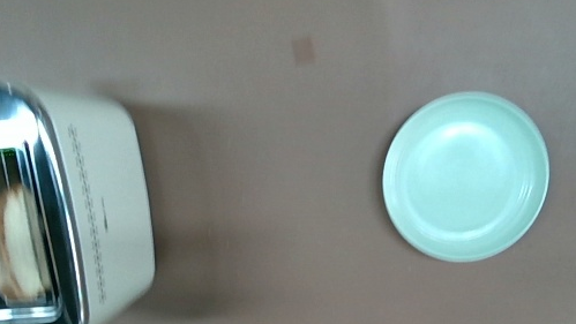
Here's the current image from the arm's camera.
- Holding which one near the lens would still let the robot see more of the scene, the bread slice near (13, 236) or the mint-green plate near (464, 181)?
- the bread slice
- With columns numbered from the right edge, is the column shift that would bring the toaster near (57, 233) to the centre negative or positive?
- negative
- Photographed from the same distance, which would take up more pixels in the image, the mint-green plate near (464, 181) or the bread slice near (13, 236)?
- the mint-green plate
